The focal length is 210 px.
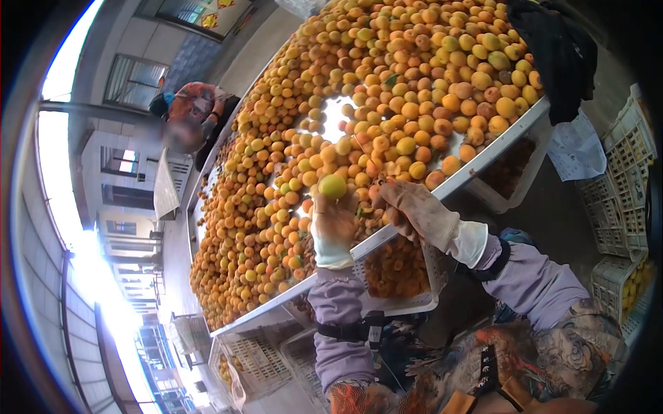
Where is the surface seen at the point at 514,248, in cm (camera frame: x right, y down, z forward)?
(24.4, 5.2, 22.0)

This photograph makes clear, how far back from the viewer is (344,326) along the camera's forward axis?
1.037 feet

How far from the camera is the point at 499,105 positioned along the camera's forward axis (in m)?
0.287

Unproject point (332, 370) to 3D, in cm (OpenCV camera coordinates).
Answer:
(-1.3, 25.5, 26.9)

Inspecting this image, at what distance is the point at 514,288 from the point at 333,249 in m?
0.295

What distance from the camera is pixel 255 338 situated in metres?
0.881

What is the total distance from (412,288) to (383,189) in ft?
1.759

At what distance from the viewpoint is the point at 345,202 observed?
39.7 cm

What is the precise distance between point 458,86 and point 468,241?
333 millimetres

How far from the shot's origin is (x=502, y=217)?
24.09 inches

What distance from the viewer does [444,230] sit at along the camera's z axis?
0.780 feet

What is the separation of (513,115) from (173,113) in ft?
5.156

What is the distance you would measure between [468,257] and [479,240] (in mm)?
29

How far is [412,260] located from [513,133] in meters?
0.532

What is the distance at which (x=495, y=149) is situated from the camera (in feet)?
0.981

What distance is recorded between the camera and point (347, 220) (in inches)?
15.29

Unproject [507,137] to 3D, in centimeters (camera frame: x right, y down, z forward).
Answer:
(31.0, -13.9, 28.3)

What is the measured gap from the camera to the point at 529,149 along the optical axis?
53.1 cm

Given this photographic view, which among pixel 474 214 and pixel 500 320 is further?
pixel 474 214
